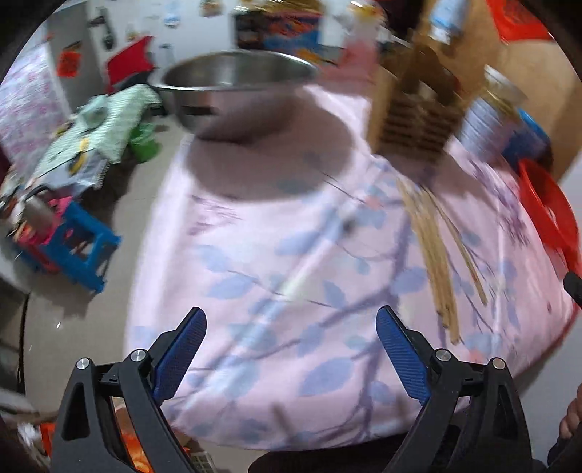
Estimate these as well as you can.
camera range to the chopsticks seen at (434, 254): 235 millimeters.
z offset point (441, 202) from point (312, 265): 56 millimeters.
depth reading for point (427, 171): 314 millimeters.
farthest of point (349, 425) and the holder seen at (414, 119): The holder seen at (414, 119).
